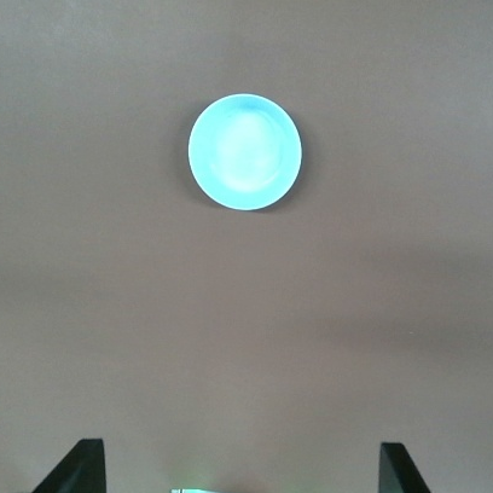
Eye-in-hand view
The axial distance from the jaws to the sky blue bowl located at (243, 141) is 15.4 in.
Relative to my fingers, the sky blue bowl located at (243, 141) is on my left.
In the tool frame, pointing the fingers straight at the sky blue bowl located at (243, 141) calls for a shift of 0.9 in left and 6.9 in up.
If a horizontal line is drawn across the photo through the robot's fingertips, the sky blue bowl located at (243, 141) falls above it.
